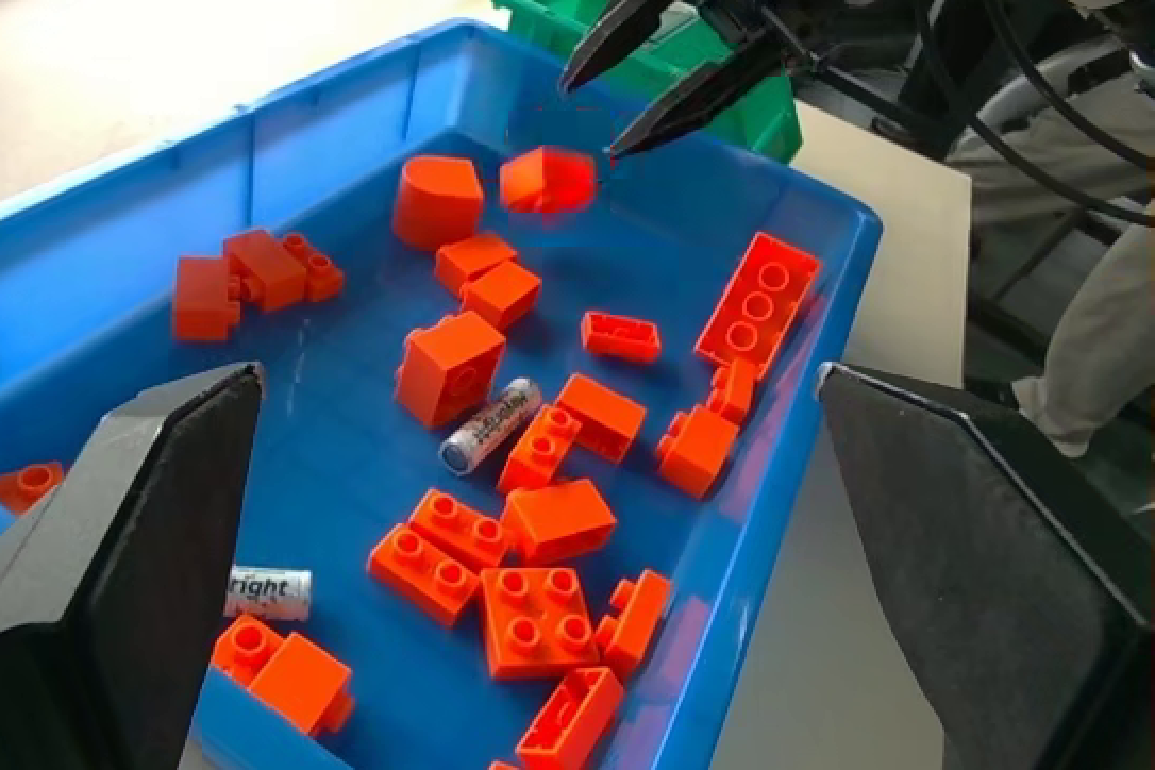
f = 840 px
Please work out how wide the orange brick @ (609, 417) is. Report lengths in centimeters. That'd be about 2.8 centimeters.
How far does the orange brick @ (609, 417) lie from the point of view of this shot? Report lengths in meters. Depth: 0.289 meters.
